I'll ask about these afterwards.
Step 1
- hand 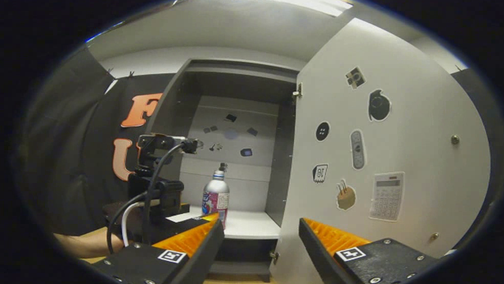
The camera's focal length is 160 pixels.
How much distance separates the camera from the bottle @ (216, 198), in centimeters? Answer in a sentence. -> I'd say 37.3 cm.
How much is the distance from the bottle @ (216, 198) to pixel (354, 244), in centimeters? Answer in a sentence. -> My estimate is 36.2 cm.
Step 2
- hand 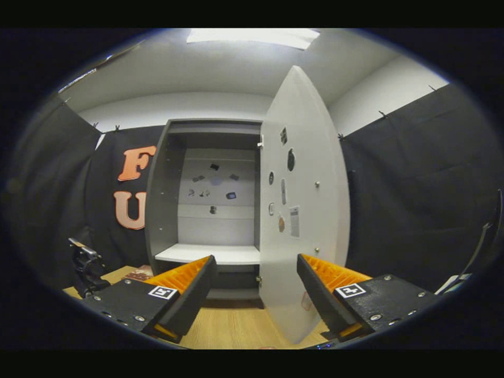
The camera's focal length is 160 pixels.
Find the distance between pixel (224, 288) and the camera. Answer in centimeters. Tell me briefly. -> Looks like 51.2 cm.
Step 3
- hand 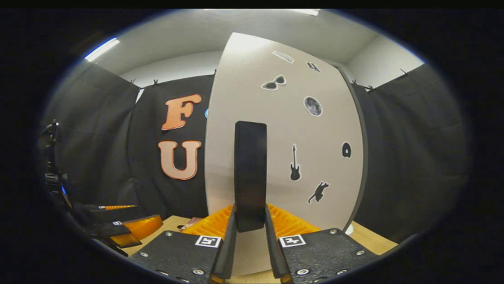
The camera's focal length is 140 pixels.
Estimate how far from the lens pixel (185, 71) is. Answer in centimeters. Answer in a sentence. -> It's 92.4 cm away.
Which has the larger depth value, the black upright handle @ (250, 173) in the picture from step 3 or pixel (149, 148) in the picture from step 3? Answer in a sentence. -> Pixel (149, 148) in the picture from step 3 is the more distant one.
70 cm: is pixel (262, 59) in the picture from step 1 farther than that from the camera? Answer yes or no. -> yes
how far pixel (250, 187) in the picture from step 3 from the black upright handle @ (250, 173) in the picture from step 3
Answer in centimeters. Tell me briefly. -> Around 1.5 cm.
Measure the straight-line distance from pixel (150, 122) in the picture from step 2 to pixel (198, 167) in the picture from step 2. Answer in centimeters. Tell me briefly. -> Straight line: 110.9 cm.
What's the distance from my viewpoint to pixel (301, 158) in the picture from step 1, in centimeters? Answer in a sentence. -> It's about 35.6 cm away.
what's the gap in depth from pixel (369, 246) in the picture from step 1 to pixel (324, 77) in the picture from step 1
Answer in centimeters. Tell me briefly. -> Around 24.9 cm deeper.
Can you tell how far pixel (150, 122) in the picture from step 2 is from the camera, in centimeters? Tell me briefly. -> Looks like 121.7 cm.
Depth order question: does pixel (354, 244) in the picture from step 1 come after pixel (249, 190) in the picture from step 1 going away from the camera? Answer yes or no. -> no
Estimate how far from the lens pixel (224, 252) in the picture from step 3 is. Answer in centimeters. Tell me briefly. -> Approximately 4.9 cm.
